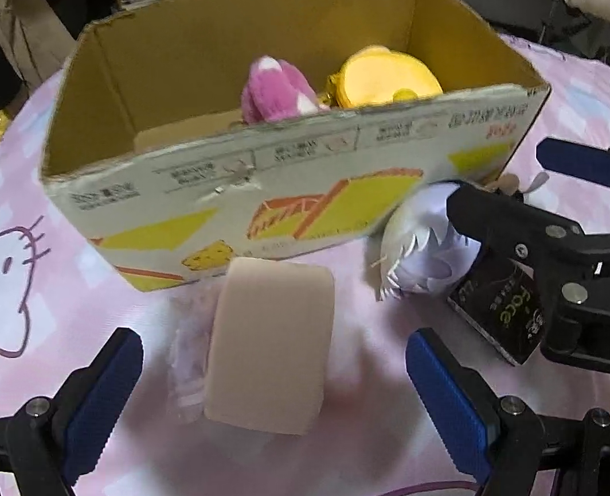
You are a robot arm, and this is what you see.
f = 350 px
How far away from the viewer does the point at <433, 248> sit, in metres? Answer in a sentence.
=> The distance between the lens and the point at <433, 248> is 0.152 m.
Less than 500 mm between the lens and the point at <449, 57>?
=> yes
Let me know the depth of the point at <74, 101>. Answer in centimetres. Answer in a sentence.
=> In camera coordinates, the point at <74, 101> has a depth of 13.8 cm.
